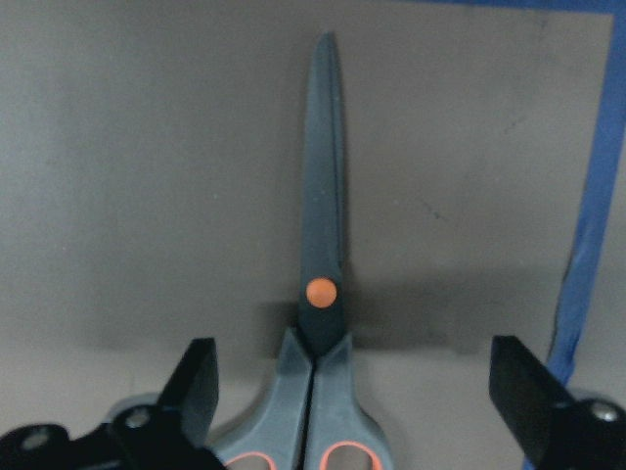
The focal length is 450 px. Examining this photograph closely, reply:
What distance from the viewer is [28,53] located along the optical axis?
147mm

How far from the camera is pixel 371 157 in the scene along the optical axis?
0.498 ft

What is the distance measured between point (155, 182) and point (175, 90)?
0.031m

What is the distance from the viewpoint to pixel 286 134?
0.495 ft

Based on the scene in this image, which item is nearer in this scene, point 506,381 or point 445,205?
point 506,381

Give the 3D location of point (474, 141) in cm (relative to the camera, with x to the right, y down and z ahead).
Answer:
(5.3, -3.1, 15.2)

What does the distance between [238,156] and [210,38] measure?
3.8 centimetres

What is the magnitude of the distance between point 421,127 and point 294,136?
1.65 inches

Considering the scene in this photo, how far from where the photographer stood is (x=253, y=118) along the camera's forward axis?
149 millimetres

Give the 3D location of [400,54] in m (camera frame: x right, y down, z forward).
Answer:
(0.027, -0.058, 0.145)

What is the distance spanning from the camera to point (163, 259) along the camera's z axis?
0.158 metres

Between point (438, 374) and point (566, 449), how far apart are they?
71 mm

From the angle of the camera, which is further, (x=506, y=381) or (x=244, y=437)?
(x=244, y=437)

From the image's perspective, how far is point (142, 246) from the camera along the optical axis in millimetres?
157

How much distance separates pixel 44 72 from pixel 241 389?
0.420 ft

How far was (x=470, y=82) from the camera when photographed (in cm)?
14.8

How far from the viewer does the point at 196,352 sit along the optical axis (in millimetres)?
128

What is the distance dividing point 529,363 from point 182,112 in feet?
0.420

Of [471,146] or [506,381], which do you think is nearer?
[506,381]

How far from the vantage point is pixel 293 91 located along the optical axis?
148mm

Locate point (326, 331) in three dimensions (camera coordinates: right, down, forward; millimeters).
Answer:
(3, 35, 162)
